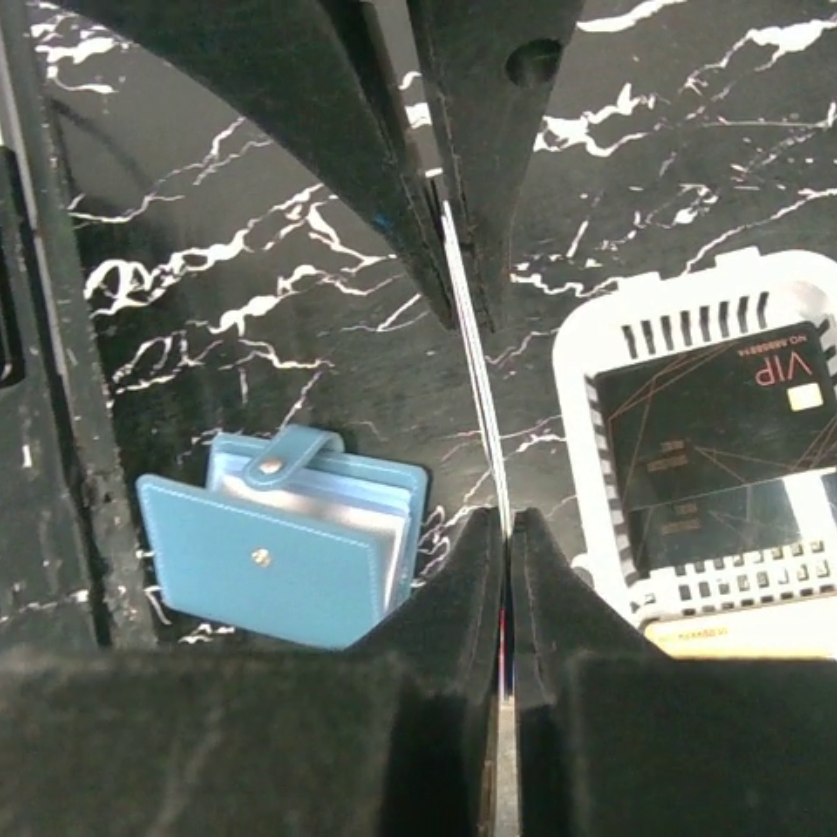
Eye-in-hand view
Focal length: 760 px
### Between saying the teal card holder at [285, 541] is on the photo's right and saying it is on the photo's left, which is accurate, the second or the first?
the second

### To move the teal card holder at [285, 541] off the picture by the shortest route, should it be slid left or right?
left

